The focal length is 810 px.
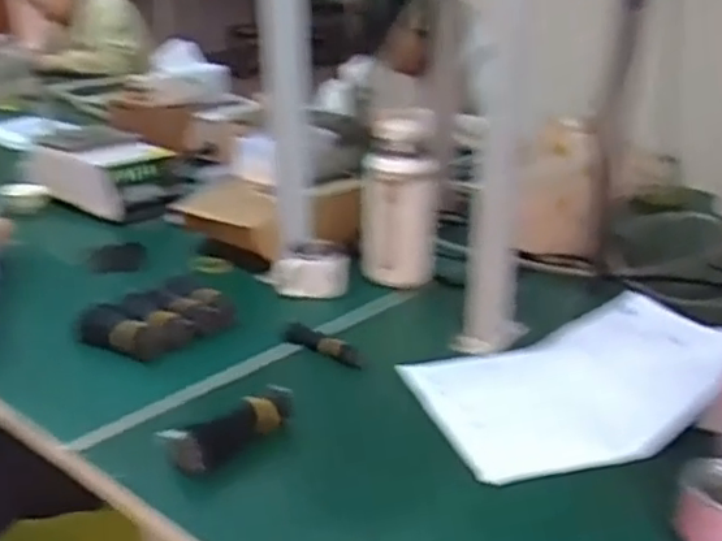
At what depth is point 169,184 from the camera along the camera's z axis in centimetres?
136.9

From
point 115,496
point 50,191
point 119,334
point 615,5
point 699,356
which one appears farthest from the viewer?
point 50,191

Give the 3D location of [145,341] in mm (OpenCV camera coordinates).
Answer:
(-242, 83, 903)

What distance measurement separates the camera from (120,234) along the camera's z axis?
1326mm

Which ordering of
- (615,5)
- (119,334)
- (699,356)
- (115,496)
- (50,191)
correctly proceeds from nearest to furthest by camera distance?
(115,496) < (699,356) < (119,334) < (615,5) < (50,191)

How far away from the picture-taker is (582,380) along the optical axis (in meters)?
0.818

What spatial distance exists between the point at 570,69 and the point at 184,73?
951 millimetres

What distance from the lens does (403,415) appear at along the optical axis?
78.3cm

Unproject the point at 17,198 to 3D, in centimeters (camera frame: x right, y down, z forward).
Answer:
(-57.7, -11.6, 137.8)

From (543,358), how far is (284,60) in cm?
48.2

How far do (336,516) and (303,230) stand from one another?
17.98 inches

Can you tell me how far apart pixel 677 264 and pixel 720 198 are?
0.359 meters

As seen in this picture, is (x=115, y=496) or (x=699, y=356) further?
(x=699, y=356)

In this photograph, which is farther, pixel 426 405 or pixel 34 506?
pixel 34 506

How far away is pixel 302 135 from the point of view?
3.429 ft

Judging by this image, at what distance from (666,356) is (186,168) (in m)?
0.875

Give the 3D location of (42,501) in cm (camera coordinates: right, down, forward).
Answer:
(-44.5, 32.5, 110.3)

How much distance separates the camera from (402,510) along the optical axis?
0.700 metres

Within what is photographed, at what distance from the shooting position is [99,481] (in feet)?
2.243

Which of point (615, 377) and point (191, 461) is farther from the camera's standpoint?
point (615, 377)

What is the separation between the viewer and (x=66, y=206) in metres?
1.426

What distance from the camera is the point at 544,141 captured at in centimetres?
112.9

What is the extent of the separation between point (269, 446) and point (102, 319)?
0.283 meters
